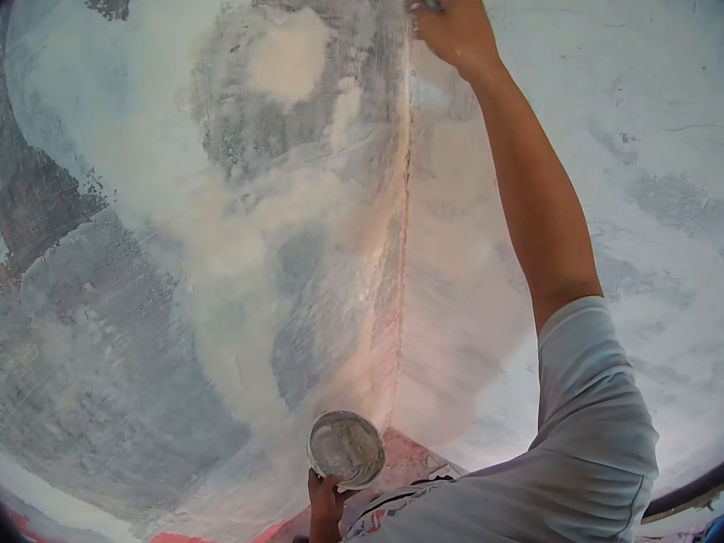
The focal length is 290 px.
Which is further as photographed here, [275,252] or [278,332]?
[278,332]

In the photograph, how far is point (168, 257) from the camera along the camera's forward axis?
0.223 metres

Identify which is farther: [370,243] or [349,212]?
[370,243]

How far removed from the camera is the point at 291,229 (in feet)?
1.127

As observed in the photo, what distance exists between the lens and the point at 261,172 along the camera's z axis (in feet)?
0.896

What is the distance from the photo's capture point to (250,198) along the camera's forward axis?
0.908ft

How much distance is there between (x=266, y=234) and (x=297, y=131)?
0.121 meters

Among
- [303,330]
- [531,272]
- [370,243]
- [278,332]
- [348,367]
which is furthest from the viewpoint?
[348,367]

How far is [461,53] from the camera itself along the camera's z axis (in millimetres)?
195

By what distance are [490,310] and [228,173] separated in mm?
531

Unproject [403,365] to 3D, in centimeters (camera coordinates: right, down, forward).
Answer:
(13.5, 30.8, 90.5)

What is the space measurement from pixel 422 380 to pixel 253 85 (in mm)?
899

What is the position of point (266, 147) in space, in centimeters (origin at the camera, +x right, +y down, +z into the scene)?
(-9.8, -12.5, 26.4)

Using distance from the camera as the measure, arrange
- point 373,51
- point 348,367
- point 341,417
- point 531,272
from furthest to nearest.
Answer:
point 348,367 → point 341,417 → point 373,51 → point 531,272

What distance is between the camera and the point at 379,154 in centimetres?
42.7

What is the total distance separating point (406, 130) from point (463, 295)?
35.3 cm

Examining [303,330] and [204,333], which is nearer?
[204,333]

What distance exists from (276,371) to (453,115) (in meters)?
0.499

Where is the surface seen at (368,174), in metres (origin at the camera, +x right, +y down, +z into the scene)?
(0.010, -0.150, 0.427)

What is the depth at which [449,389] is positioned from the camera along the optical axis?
2.640 ft

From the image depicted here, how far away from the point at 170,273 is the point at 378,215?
1.163 ft

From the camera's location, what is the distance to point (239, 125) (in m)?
0.226

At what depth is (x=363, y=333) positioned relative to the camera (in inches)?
25.66
